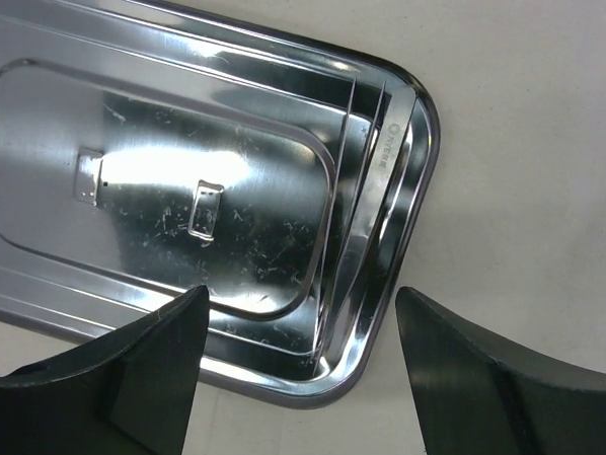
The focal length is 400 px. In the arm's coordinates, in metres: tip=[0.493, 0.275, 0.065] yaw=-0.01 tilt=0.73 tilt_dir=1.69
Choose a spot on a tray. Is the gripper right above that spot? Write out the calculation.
Tray: pixel (166, 149)
Where the gripper would land: (313, 275)
Gap right in the picture ≈ -0.067 m
Gap up in the picture ≈ 0.058 m
Picture right, in the arm's axes = (cos(yaw), sin(yaw)) = (cos(-0.01), sin(-0.01)) = (1.000, -0.010)
Picture up, in the arm's axes = (-sin(yaw), cos(yaw)) = (0.010, 1.000)
Move = gap right · picture right + gap up · picture up = -0.067 · (1.000, -0.010) + 0.058 · (0.010, 1.000) = (-0.066, 0.059) m
Target = tip + move = (0.493, 0.275) + (-0.066, 0.059) = (0.427, 0.334) m
Length of the move = √((-0.066)² + 0.059²) = 0.089 m
Lined up (within 0.02 m)? 0.089 ≥ 0.02, so no
